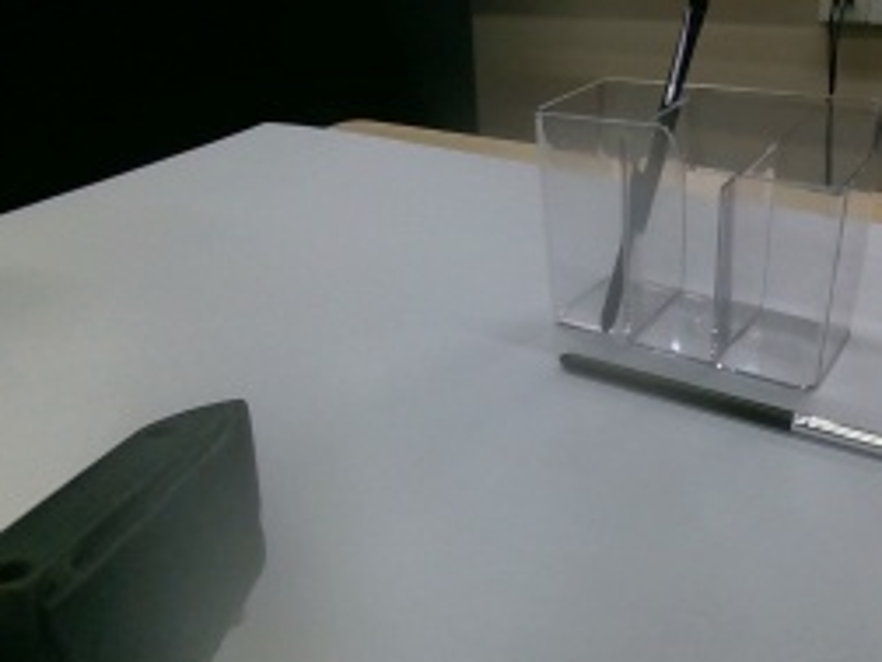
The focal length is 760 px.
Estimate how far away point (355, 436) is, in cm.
30.2
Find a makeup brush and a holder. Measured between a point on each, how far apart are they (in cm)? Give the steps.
Makeup brush: pixel (638, 211), depth ≈ 30.6 cm
Holder: pixel (705, 201), depth ≈ 28.6 cm
Gap in the image plane ≈ 2.3 cm
Depth gap = 30.6 − 28.6 = 2.0 cm
Distance = √(gap in the image plane² + depth gap²) = √(2.3² + 2.0²) = 3.0 cm
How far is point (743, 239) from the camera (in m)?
0.285
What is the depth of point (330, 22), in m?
1.209
